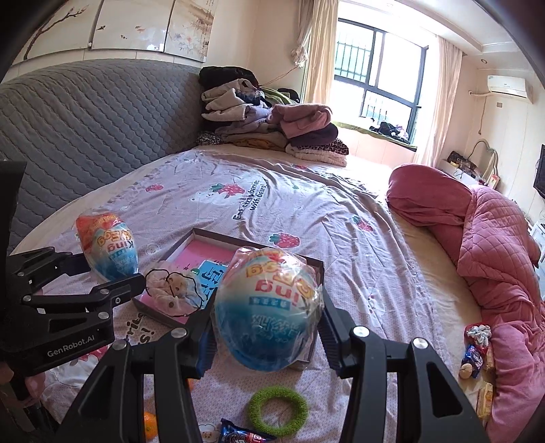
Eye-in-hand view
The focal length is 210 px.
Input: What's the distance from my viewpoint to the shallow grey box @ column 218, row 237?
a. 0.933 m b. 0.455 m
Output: b
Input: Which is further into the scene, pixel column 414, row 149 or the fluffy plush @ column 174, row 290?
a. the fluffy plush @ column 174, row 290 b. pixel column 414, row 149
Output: b
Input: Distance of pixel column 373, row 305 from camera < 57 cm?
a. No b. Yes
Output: b
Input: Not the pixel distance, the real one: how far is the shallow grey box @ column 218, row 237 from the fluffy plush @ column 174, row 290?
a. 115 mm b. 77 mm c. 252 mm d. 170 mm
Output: d
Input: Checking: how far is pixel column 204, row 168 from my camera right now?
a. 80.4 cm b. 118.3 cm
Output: a
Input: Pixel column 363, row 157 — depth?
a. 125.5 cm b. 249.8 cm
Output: b
